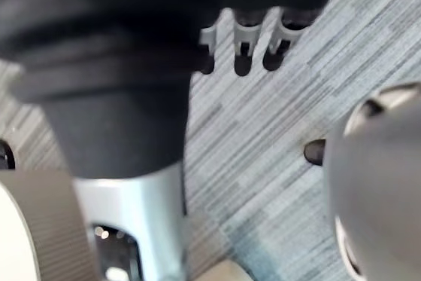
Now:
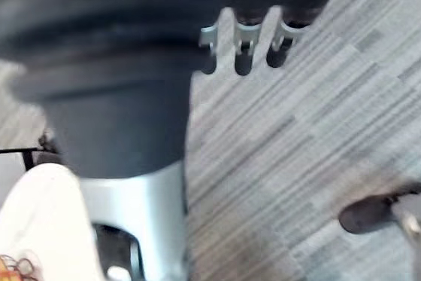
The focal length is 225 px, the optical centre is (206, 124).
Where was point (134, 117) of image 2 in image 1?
on the gripper
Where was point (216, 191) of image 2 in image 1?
hidden
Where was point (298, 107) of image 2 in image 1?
[224, 95]
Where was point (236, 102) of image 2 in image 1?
hidden
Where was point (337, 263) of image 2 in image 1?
[259, 232]
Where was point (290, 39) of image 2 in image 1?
on the gripper
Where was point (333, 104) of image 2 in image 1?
[253, 91]
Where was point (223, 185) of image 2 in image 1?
hidden
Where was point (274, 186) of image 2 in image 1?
[205, 170]
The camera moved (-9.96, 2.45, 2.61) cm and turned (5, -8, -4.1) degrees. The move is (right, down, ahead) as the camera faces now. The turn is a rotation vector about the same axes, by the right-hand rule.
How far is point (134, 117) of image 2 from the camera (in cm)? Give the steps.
Same point in image 1: it moves with the camera, so can't triangulate
Depth by eye: about 6.2 cm
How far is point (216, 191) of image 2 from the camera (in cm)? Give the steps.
Same point in image 1: hidden, so can't triangulate
Depth by eye: about 65.2 cm
